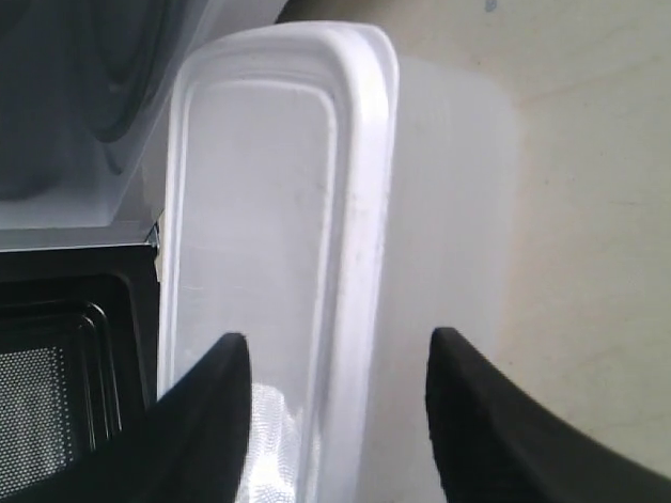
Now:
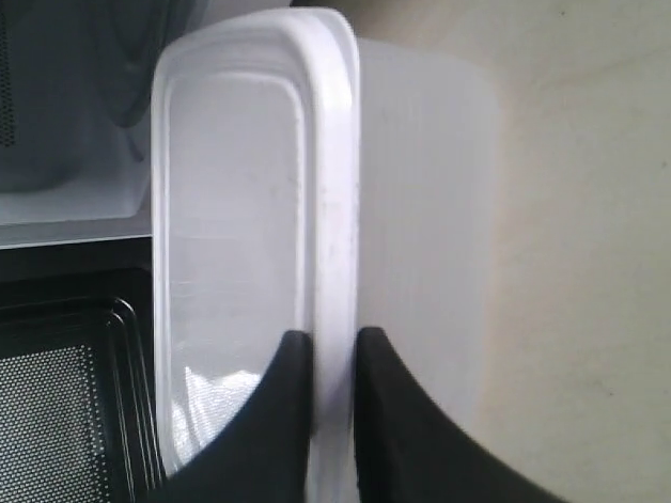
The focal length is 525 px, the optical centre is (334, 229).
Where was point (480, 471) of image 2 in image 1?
on the gripper
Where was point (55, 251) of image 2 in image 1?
[31, 256]
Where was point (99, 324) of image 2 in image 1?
[71, 327]
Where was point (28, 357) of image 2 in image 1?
[0, 356]
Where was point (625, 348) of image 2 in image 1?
[525, 326]
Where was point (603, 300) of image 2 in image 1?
[509, 288]
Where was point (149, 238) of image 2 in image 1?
[122, 247]
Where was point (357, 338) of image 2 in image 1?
on the gripper
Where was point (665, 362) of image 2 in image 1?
[553, 335]
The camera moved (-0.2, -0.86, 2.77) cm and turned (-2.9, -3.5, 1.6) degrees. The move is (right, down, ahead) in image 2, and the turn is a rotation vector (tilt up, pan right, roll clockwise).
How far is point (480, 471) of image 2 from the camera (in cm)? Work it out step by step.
Match in image 1: it moves with the camera, so can't triangulate
Estimated depth ~ 6.7 cm
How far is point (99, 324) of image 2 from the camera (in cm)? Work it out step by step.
Match in image 1: (71, 327)
Lens distortion: small
Corrected for the turn = (71, 327) rotated by (2.9, 3.5, -1.6) degrees = (114, 304)
Parallax in y = 304 - 324 = -20 px
Pixels from centre = 304 - 229 = 75 px
Depth = (focal length * move down - pixels from centre * move ahead) / parallax = (525 * (-0.86) - 75 * 2.77) / (-20) = (-451.5 - 207.75) / (-20) = -659.25 / (-20) = 33.0 cm
